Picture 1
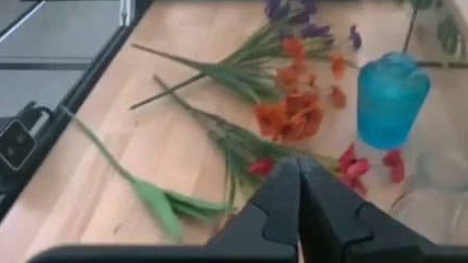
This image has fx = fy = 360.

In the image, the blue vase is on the right.
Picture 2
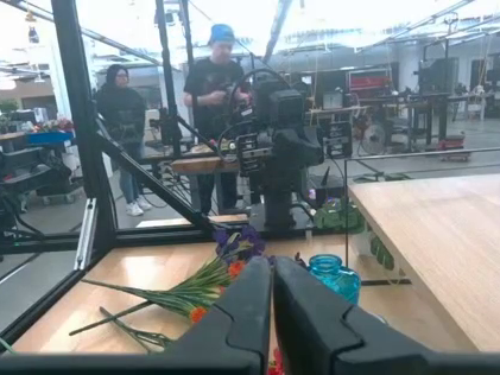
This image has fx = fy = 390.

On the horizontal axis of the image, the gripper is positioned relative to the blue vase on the left.
